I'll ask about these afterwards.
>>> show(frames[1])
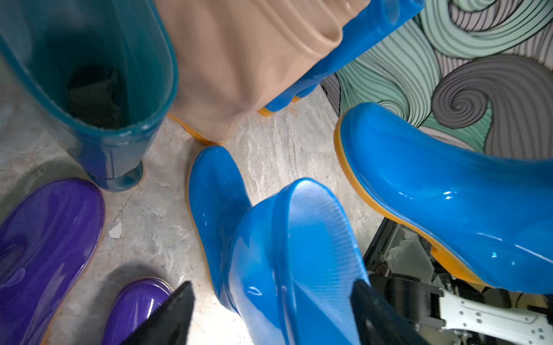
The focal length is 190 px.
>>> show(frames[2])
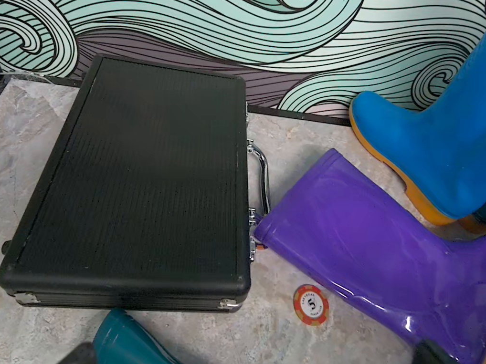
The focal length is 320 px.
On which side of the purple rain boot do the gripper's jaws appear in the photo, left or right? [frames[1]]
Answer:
Right.
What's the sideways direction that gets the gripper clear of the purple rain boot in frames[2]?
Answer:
Left.
